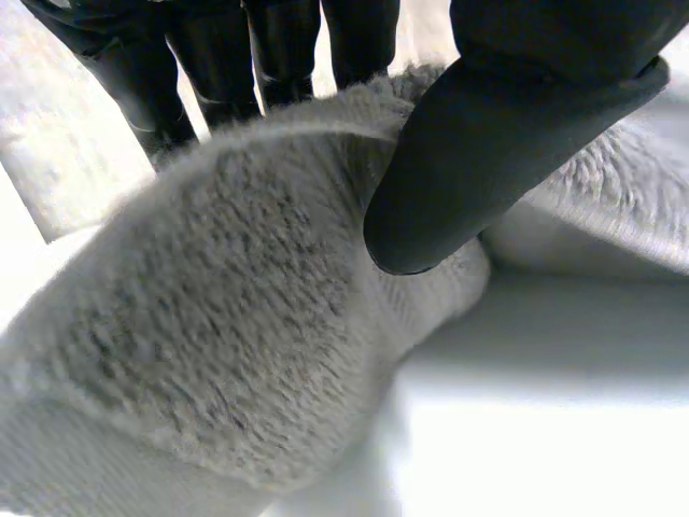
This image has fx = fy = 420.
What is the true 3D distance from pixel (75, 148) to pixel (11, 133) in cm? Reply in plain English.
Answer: I get 7.4cm.
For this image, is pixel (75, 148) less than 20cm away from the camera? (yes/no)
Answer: no
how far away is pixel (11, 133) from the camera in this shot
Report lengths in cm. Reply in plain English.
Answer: It's about 54.1cm away.
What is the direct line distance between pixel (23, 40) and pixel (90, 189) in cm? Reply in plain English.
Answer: 18.7cm
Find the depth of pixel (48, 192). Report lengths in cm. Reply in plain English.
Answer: I'd say 57.7cm.
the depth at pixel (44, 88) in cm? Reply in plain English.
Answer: Estimated at 53.1cm.
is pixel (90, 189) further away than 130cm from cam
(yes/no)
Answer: no
